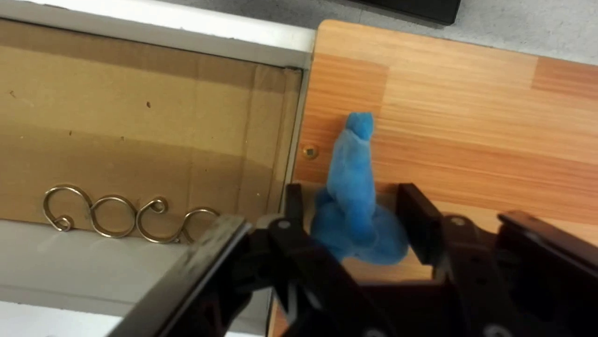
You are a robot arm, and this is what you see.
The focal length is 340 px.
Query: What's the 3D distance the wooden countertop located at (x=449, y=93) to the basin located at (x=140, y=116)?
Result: About 226 mm
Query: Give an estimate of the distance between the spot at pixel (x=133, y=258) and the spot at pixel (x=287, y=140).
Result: About 149 mm
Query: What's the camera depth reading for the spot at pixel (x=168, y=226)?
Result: About 286 mm
